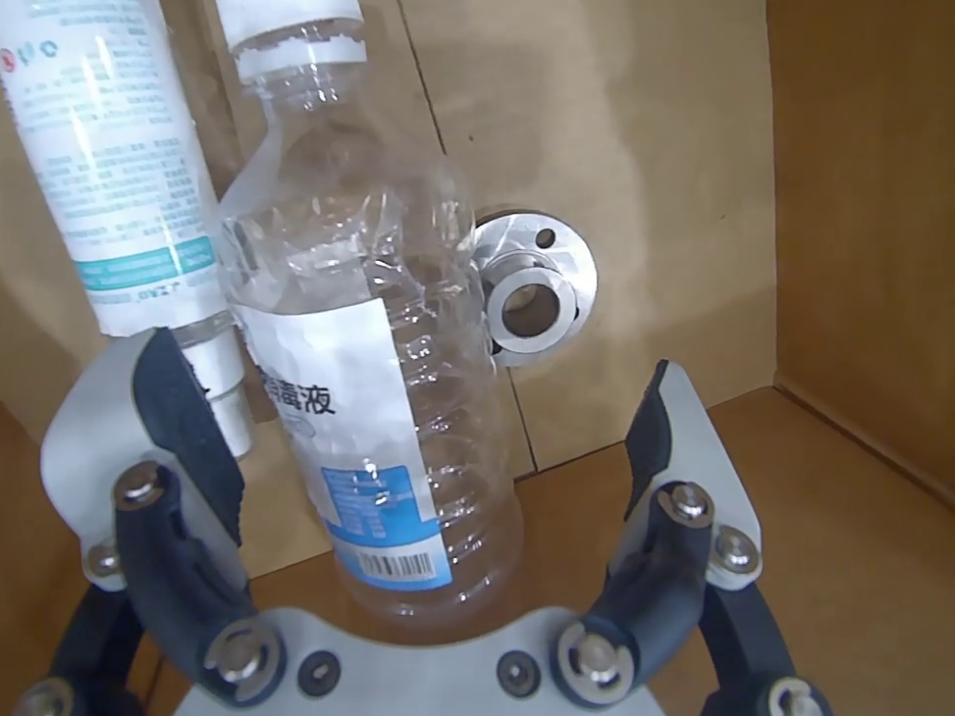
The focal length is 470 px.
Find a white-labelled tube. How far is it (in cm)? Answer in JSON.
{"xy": [98, 144], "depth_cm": 11.9}
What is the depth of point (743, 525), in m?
0.08
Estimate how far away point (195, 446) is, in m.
0.10
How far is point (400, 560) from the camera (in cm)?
13.0
